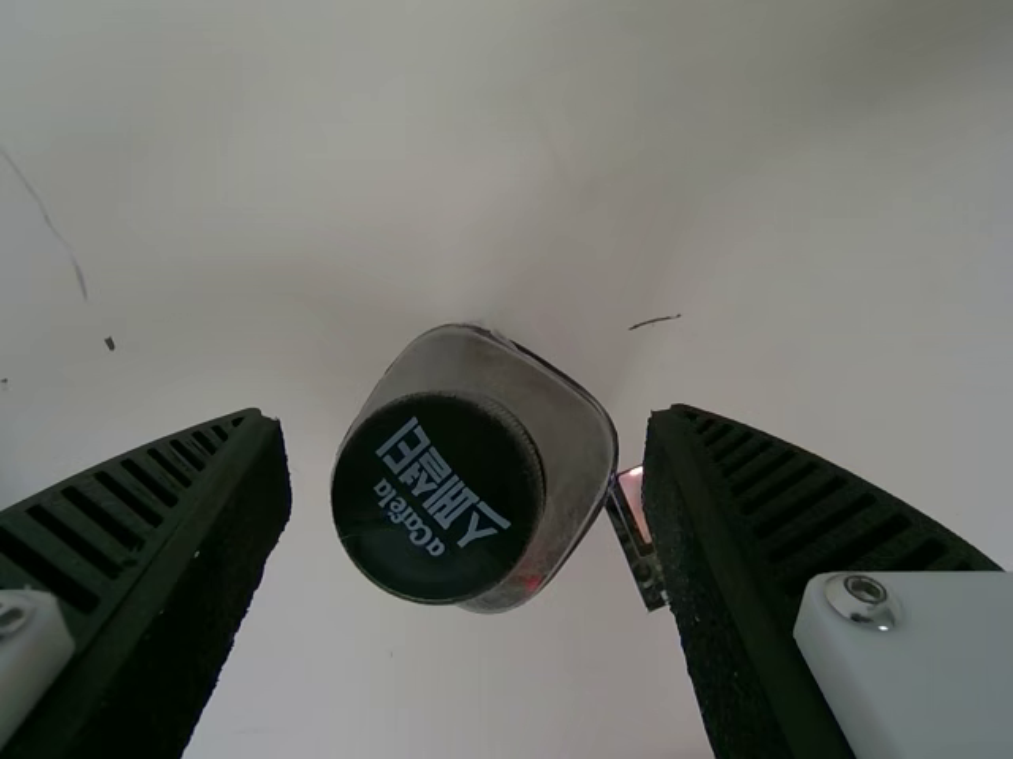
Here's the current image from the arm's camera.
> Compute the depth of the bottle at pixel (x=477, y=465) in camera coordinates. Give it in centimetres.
~11.0 centimetres
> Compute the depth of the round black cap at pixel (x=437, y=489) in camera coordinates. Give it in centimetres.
~11.0 centimetres
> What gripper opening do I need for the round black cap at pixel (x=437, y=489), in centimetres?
~3.8 centimetres
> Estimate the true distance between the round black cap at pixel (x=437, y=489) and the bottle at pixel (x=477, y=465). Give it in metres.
~0.008 metres
